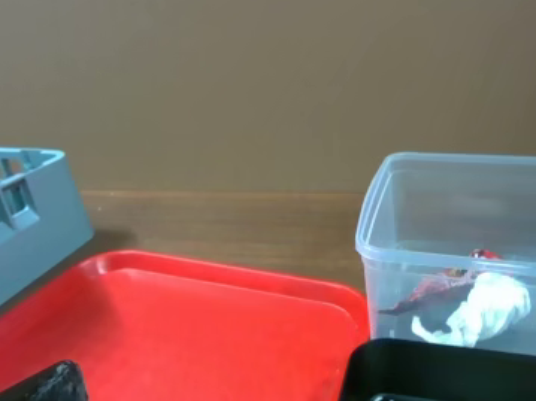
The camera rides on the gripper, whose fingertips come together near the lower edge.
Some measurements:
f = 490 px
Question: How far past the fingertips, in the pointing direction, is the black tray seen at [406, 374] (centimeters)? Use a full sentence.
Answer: The gripper's remaining advance to be level with the black tray seen at [406, 374] is 17.4 centimeters.

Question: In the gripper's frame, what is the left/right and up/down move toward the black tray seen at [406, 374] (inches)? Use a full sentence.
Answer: To center the black tray seen at [406, 374] on the tool axis, the gripper moves 2.3 inches right and 6.4 inches down.

